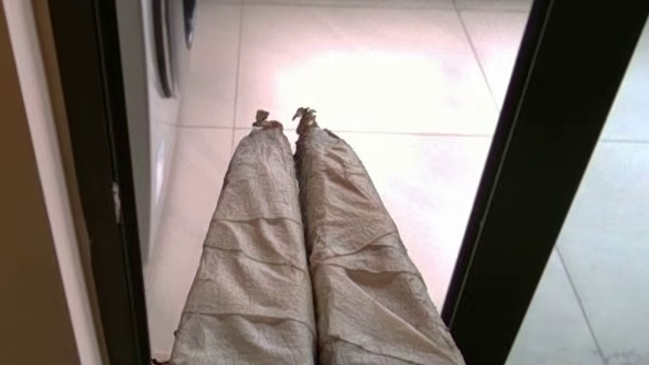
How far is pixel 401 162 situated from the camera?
5.478 feet

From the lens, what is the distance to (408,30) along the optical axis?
2.092 m

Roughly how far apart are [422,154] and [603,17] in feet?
3.619

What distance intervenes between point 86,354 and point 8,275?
180mm

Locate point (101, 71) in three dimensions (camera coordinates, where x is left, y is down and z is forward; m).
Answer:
(0.201, -0.100, 0.626)

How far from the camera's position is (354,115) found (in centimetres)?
178.7

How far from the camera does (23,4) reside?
536 mm

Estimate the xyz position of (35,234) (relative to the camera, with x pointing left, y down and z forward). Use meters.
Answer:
(0.267, 0.048, 0.636)

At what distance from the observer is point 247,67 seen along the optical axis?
191.2cm

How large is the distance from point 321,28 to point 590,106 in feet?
4.869

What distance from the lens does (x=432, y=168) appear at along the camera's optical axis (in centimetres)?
165.9

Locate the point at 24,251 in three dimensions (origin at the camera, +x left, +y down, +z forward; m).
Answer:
(0.285, 0.066, 0.652)

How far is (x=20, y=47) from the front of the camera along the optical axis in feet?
1.730

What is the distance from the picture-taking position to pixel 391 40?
2.049 meters

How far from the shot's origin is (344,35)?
2.049 metres
